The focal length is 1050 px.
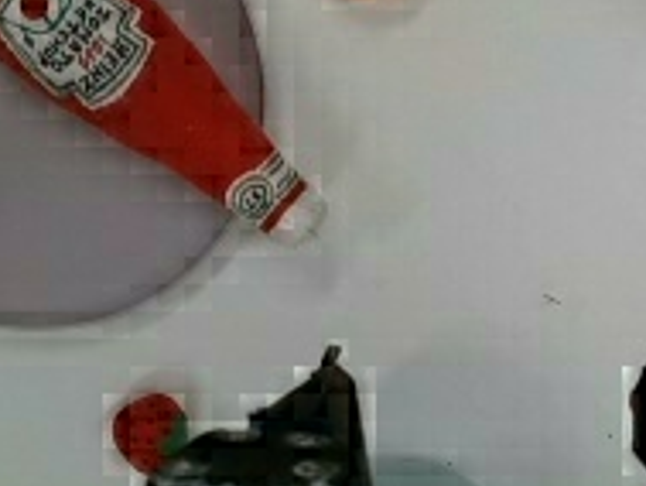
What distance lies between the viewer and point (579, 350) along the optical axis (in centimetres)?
57.2

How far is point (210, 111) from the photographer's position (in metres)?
0.51

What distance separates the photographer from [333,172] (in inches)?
22.43

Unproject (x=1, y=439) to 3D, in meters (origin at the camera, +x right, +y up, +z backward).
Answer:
(-0.171, -0.105, -0.560)

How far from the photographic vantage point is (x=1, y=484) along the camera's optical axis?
1.838 feet

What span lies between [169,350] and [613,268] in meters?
0.24

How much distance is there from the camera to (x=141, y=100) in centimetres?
51.1

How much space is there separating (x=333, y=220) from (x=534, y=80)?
134 mm

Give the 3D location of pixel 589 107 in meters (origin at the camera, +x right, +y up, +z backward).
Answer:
(0.145, 0.074, -0.577)

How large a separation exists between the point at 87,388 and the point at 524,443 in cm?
23.6

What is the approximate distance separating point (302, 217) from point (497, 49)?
144 millimetres

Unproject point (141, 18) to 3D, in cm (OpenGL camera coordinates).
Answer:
(-8.9, 11.0, -51.2)

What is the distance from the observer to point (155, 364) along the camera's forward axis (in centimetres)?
56.5

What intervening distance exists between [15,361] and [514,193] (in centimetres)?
28.3

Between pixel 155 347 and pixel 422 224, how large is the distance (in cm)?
15.8

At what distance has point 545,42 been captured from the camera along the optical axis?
576 mm

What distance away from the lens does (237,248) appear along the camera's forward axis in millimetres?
566

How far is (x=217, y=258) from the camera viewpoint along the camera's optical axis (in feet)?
1.86
